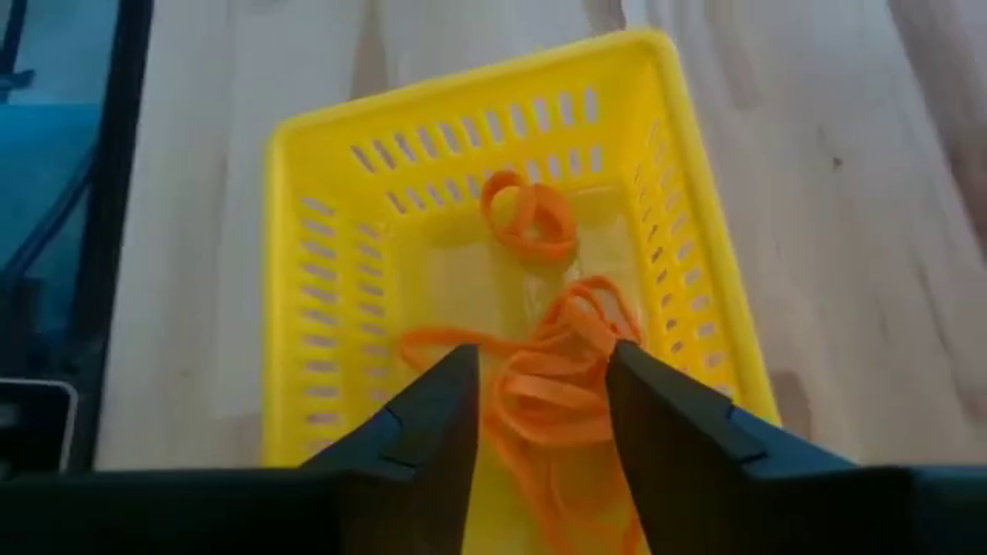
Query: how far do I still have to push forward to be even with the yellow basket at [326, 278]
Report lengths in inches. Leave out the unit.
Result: 1.7
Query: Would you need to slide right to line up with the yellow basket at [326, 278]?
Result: No.
